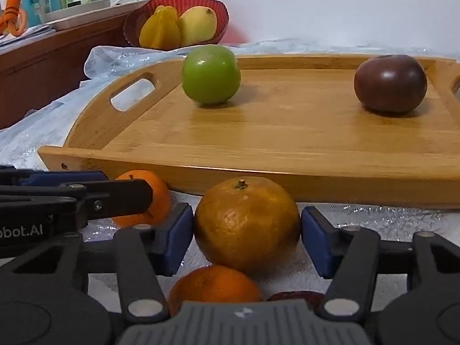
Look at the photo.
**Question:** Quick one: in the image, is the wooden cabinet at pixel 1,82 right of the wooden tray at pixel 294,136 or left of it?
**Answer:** Left.

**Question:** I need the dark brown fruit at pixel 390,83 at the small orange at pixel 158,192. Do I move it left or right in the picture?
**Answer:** Left.

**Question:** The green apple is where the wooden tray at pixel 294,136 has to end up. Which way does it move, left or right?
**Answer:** Left.

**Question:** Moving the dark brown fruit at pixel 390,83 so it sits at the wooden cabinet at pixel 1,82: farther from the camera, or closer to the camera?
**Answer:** Farther.

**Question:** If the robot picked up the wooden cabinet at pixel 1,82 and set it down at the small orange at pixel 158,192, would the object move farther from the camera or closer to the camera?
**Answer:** Closer.

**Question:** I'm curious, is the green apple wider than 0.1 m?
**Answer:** No.

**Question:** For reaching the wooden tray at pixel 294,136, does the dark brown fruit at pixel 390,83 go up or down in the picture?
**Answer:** Down.

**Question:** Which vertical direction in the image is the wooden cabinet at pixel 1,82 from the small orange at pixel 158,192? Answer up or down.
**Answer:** Up.

